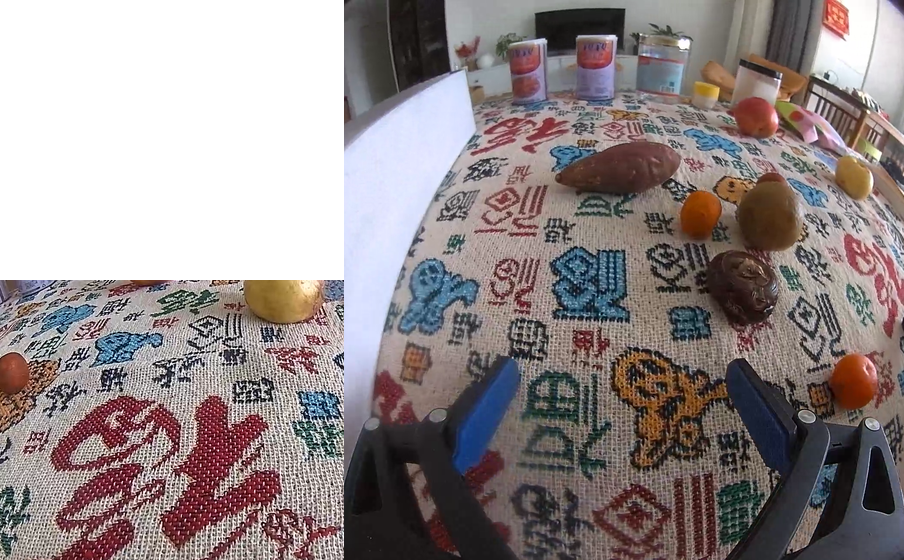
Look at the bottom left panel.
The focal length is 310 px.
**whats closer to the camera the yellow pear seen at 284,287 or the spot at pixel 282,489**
spot at pixel 282,489

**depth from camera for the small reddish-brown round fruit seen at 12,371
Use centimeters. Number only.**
22

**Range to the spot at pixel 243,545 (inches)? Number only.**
4

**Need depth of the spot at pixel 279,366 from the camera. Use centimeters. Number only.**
18

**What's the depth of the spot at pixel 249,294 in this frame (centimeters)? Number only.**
23

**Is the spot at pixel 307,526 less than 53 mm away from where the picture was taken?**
No.

